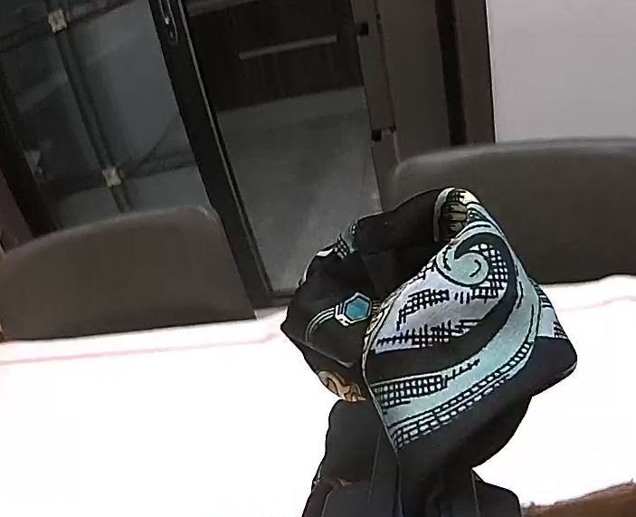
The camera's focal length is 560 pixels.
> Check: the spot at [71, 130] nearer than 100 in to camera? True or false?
True.
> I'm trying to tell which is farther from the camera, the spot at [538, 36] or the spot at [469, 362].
Farther: the spot at [538, 36]
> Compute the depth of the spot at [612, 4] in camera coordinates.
About 41.9 in.
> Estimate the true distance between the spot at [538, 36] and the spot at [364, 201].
roughly 45.6 in
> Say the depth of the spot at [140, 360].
Looks like 24.2 in.
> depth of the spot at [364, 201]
Close to 87.5 in.
